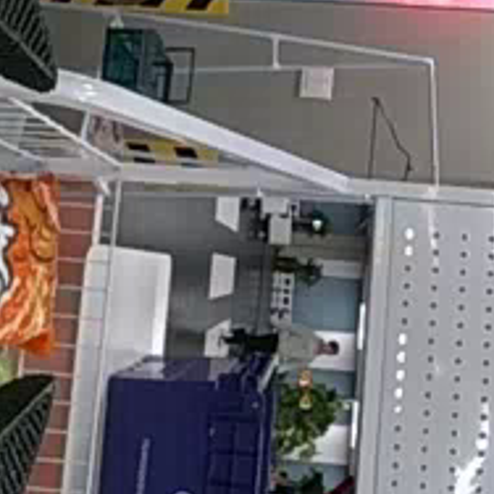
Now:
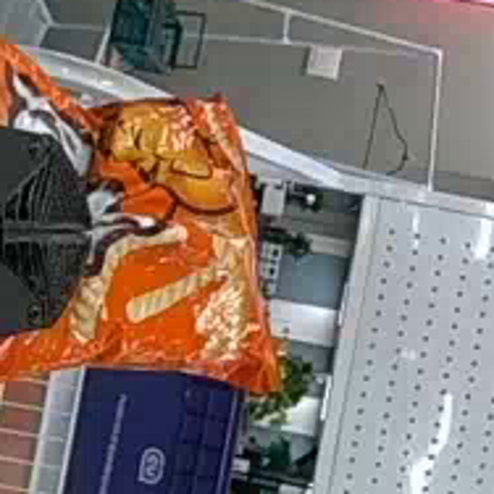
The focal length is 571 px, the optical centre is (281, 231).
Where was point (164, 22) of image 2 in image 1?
[153, 60]
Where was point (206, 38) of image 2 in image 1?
[197, 71]
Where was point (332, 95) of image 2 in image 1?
[329, 115]
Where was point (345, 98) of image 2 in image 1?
[342, 116]
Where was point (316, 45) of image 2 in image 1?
[307, 67]
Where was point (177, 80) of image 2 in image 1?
hidden
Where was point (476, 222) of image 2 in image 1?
out of view
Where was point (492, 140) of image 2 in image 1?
out of view
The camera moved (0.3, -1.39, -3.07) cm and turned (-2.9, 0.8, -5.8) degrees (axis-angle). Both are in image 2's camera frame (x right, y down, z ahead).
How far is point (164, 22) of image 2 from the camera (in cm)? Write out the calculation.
Match in image 1: (153, 60)
Lens distortion: small
Without the rotation = (153, 60) rotated by (2.9, -0.8, 5.8) degrees = (162, 15)
Shift in y = 15 − 22 = -7 px, too small to triangulate
Estimated depth ≈ 193.9 cm
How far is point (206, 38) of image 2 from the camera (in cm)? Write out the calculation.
Match in image 1: (197, 71)
Lens distortion: small
Without the rotation = (197, 71) rotated by (2.9, -0.8, 5.8) degrees = (206, 31)
Shift in y = 31 − 38 = -7 px, too small to triangulate
Estimated depth ≈ 214.4 cm
